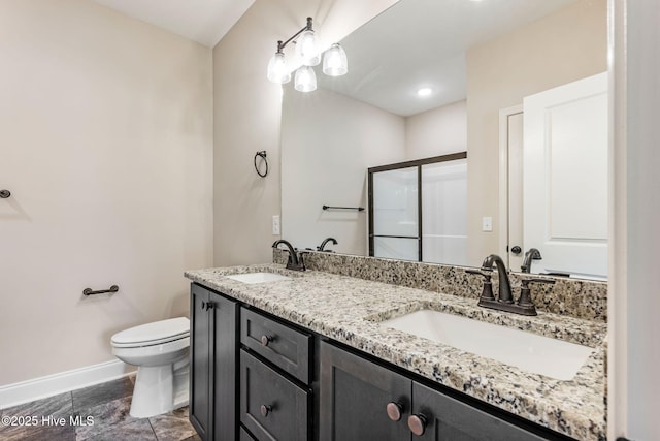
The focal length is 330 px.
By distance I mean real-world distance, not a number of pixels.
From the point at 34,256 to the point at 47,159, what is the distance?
0.62 meters

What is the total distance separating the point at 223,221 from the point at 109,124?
1.03m

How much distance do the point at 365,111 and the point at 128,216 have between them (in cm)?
188

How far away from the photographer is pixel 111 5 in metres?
2.26

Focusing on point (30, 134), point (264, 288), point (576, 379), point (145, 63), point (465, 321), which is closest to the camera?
point (576, 379)

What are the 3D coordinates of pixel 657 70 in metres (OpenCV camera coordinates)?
(0.33, -0.15, 0.32)

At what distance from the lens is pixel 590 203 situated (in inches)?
35.1

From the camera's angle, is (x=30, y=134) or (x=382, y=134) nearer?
(x=382, y=134)

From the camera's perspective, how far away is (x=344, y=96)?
171 centimetres

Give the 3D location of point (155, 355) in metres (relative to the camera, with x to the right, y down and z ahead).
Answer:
(-0.98, 0.76, 1.82)

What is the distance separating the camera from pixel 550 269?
99cm

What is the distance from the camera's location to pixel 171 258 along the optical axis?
8.43 feet

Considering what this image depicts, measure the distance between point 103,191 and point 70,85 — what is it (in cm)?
71

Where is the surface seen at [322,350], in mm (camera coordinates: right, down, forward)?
(-20, 341, 853)

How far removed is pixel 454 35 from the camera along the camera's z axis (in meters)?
1.21

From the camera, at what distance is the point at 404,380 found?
0.65 meters

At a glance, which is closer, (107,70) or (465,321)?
(465,321)

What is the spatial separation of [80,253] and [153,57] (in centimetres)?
153

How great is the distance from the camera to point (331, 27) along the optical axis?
166cm

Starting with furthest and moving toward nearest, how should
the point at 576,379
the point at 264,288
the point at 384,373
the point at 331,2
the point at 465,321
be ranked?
the point at 331,2, the point at 264,288, the point at 465,321, the point at 384,373, the point at 576,379

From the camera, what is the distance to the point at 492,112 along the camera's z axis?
3.64 feet

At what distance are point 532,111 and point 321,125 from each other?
1077 mm

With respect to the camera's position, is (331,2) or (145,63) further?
(145,63)
